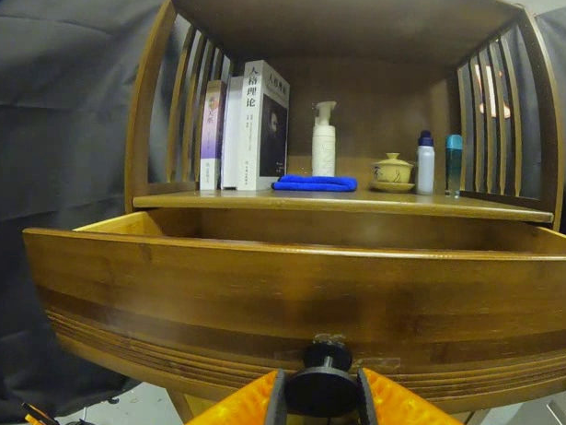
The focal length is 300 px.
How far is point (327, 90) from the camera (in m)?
0.604
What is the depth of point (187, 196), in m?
0.330
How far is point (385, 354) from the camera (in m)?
0.146
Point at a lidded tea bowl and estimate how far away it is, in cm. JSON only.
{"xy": [392, 171], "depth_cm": 52.1}
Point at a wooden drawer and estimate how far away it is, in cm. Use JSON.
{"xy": [340, 308], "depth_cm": 14.1}
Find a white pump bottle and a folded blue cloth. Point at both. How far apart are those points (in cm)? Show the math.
White pump bottle: pixel (323, 141), depth ≈ 54.8 cm
Folded blue cloth: pixel (316, 184), depth ≈ 49.6 cm
Gap in the image plane ≈ 11.3 cm
Depth gap = 54.8 - 49.6 = 5.2 cm
Distance = √(gap in the image plane² + depth gap²) = √(11.3² + 5.2²) = 12.4 cm
